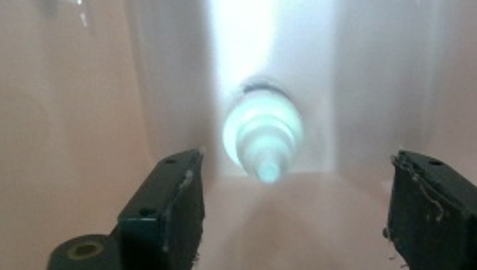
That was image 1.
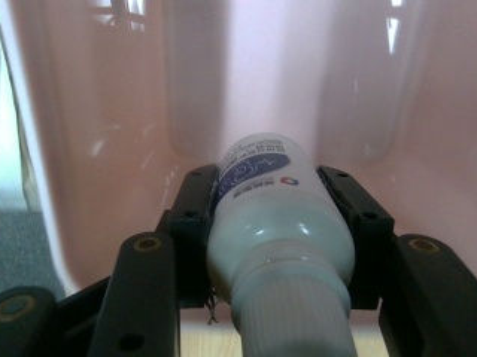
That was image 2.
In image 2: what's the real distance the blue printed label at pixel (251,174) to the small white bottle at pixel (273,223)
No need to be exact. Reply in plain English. Close to 2 cm.
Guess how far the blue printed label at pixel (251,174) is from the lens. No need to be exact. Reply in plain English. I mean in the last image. It's 8 cm away.
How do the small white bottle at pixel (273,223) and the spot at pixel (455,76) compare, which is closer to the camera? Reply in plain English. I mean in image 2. I'd say the small white bottle at pixel (273,223).
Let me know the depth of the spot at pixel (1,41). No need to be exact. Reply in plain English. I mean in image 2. That's 20 cm.
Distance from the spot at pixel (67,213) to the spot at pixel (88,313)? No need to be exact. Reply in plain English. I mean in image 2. 7 cm or so.
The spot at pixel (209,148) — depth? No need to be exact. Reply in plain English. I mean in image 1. It's 20 cm away.
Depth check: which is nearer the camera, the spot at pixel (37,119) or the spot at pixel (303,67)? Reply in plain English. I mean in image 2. The spot at pixel (37,119) is nearer.
